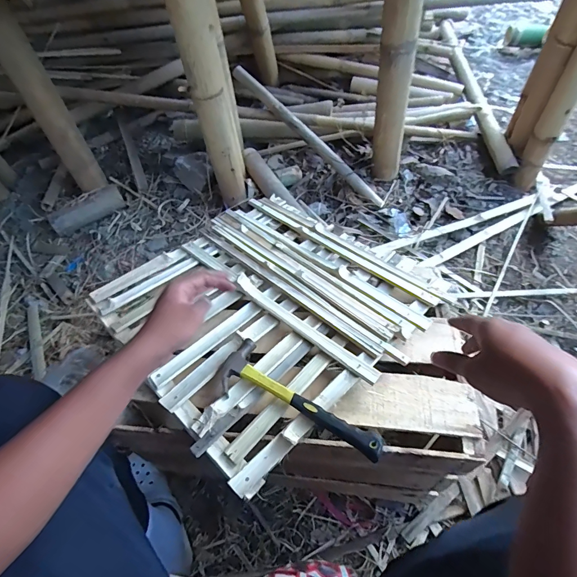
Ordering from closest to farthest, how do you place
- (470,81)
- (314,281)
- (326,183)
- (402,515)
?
(314,281) < (402,515) < (326,183) < (470,81)

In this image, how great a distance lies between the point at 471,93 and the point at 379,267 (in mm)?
1238

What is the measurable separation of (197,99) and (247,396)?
2.790 ft

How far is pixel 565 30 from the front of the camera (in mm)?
1028

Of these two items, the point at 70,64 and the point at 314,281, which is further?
the point at 70,64

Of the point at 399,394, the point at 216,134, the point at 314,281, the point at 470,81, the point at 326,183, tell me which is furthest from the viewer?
the point at 470,81

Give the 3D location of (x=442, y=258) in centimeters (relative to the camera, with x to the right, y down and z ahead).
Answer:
(47.3, -9.0, 113.9)

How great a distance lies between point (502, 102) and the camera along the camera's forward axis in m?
1.716

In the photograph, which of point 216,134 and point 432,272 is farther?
point 216,134

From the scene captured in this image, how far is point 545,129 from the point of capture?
115.0 centimetres

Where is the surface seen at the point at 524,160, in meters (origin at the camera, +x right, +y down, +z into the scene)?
(0.786, -0.424, 1.253)

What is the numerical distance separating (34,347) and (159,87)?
116.3 cm

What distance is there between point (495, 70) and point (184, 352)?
82.54 inches

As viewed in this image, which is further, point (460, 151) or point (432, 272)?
point (460, 151)

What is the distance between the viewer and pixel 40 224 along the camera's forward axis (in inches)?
49.64

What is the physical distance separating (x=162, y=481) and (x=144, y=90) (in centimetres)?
145.5

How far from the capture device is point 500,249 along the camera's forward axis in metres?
1.160

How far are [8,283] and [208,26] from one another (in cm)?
97.3

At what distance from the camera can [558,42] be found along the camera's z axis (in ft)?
3.451

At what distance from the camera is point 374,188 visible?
1348 mm

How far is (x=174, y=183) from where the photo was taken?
56.05 inches

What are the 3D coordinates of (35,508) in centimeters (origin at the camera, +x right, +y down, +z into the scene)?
(-25.6, 22.3, 35.0)

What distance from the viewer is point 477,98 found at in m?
1.507
